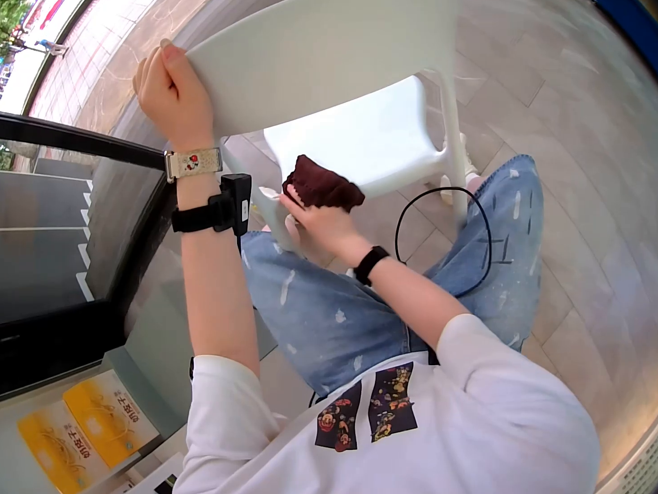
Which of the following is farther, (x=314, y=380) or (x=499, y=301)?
(x=314, y=380)

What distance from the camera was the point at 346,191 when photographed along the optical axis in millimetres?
422

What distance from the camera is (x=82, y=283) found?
1535 mm

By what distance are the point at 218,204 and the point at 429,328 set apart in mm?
296

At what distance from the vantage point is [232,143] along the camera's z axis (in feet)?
3.516

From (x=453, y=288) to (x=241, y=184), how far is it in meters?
0.367

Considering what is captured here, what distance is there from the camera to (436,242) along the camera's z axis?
0.948 meters

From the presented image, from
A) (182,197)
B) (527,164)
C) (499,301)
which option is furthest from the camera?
(527,164)

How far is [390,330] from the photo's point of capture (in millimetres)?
450

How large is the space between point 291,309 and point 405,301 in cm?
22.6

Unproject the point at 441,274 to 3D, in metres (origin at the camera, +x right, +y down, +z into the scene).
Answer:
(0.204, 0.049, 0.471)

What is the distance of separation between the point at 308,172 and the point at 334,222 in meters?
0.099

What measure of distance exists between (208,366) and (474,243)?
1.492ft

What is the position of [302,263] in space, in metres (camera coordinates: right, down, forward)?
(-0.052, 0.033, 0.546)

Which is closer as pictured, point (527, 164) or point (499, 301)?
point (499, 301)

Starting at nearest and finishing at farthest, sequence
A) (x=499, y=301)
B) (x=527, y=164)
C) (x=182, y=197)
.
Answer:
(x=182, y=197)
(x=499, y=301)
(x=527, y=164)

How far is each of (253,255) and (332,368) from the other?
0.923 feet

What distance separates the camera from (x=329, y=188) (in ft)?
1.387

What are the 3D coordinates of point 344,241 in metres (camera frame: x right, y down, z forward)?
(0.023, -0.009, 0.422)

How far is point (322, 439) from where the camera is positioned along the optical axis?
0.222 meters

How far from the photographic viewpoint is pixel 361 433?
0.245 m

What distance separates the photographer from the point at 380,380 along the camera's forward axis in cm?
29.8
